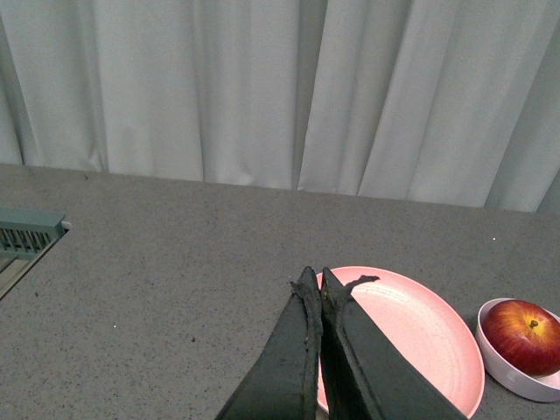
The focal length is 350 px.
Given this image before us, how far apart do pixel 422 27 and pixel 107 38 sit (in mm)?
531

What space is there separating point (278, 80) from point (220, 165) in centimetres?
21.7

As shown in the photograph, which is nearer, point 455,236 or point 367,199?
point 455,236

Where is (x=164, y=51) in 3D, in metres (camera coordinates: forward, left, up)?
(0.613, 0.203, 0.290)

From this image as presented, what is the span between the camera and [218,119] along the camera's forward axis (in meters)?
0.684

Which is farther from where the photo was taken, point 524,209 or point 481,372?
point 524,209

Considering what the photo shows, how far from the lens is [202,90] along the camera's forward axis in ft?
2.162

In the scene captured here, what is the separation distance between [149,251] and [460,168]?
597mm

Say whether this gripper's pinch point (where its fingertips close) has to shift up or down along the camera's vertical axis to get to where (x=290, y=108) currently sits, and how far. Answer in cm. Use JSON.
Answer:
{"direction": "up", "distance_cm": 21.7}

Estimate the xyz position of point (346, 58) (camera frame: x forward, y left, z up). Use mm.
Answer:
(587, -114, 265)

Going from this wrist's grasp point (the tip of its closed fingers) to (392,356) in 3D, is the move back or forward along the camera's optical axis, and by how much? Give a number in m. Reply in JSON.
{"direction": "back", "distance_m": 0.035}

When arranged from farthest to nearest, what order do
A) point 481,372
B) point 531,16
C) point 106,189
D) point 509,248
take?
point 106,189 → point 509,248 → point 531,16 → point 481,372

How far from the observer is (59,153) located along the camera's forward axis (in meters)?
0.747

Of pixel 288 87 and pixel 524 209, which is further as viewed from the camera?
pixel 524 209

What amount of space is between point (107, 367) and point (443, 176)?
0.657 m

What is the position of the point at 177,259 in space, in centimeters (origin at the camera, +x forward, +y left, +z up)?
(53.8, 15.8, -6.8)

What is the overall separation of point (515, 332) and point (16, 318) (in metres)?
0.587

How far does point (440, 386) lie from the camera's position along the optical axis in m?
0.376

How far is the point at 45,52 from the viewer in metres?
0.627

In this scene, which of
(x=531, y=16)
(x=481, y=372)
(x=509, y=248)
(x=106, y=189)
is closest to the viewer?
(x=481, y=372)

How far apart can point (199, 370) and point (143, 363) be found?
0.064 meters

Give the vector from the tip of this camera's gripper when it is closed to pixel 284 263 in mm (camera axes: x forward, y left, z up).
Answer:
(440, 2, -57)

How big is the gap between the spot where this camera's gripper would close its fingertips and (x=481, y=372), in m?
0.373

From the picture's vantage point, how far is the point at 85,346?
1.314 ft

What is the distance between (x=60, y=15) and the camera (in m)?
0.604

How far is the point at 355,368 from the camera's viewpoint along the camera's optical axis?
0.065m

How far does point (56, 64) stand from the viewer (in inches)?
25.22
